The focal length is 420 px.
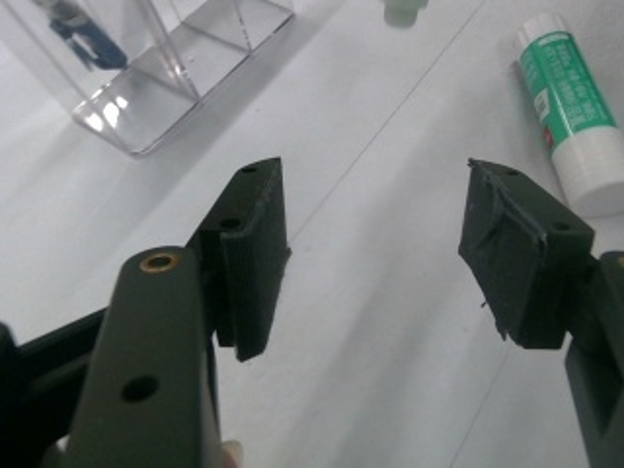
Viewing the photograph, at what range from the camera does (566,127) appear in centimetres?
15.6

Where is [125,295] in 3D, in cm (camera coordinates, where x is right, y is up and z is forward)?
(-2.8, -0.9, 6.7)

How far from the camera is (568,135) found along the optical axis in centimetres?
15.5

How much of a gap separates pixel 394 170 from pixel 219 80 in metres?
0.109

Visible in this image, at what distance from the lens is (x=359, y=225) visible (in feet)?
0.569

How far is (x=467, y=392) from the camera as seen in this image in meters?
0.136

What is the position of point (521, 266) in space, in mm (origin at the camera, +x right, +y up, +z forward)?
(43, -7, 83)

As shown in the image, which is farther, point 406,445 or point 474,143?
point 474,143

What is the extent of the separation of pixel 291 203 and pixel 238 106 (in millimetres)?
68

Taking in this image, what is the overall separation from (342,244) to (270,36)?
0.140m

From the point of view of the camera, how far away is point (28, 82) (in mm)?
251

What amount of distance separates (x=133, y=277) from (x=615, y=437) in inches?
3.10

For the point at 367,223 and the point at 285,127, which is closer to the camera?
the point at 367,223

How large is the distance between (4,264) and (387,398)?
0.170 metres

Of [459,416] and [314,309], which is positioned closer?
[459,416]

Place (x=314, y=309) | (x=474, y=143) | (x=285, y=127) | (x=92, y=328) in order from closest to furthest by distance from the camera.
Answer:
(x=92, y=328), (x=314, y=309), (x=474, y=143), (x=285, y=127)

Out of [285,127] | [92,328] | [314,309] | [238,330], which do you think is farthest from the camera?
[285,127]

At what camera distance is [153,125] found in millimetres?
217

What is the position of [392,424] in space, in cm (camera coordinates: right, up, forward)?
(2.7, -6.2, 13.6)

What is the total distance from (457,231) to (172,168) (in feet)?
0.434

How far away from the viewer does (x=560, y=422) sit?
128 mm

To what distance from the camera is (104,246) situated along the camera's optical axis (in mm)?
188

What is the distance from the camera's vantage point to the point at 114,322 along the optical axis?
0.062m
